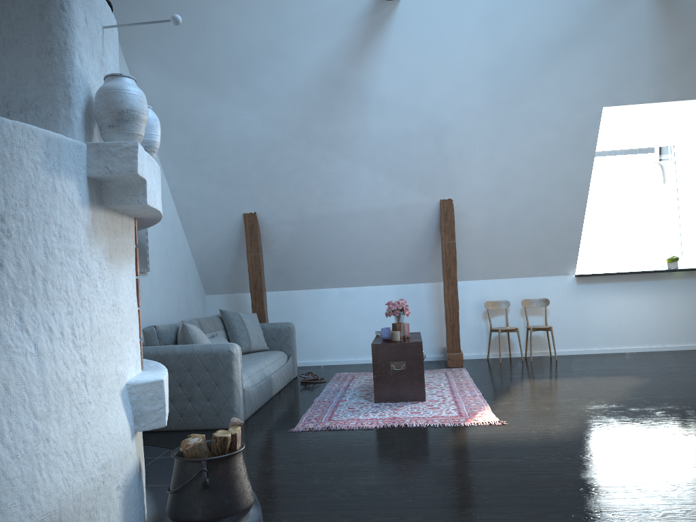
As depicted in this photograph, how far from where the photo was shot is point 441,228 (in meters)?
6.68

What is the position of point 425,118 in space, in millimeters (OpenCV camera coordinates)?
(774, -1429, 6048)

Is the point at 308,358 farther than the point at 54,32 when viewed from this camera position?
Yes

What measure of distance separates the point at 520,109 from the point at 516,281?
7.33ft

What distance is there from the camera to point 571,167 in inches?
249

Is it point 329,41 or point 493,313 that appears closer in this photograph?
point 329,41

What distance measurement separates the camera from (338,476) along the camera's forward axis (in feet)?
10.4

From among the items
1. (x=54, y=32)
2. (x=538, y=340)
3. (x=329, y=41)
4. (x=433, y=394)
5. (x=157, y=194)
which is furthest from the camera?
(x=538, y=340)

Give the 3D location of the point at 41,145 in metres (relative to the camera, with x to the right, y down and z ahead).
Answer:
(-1.03, -0.39, 2.02)

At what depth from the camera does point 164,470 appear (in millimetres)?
3461

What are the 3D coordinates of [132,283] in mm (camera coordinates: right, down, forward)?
(-968, 103, 2714)

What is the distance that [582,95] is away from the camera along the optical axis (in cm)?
583

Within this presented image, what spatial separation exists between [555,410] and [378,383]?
4.62 feet

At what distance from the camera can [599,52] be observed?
18.3 feet

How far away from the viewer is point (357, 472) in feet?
10.6

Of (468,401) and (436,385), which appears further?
(436,385)

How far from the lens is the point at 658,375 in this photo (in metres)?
5.54

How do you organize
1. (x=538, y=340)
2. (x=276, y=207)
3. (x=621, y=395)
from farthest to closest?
(x=538, y=340), (x=276, y=207), (x=621, y=395)

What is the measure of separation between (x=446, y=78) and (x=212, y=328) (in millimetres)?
3306

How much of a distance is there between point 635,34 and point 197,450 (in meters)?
5.19

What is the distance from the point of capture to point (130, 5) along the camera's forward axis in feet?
17.9

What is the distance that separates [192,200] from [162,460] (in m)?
3.69

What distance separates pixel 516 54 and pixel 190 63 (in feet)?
10.1
